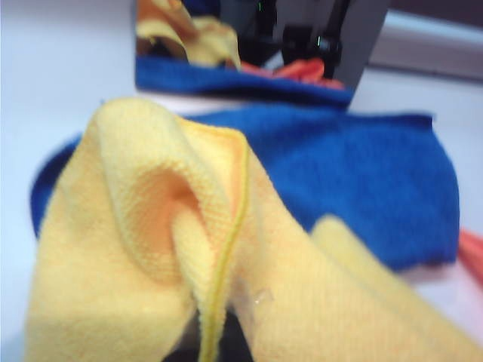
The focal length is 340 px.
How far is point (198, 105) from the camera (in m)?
0.284
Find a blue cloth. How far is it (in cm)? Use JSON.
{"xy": [158, 73], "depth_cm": 27.6}
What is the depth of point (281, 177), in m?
0.243
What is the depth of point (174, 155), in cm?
11.9
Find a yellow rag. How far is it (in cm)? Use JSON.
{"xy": [168, 224], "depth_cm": 12.4}
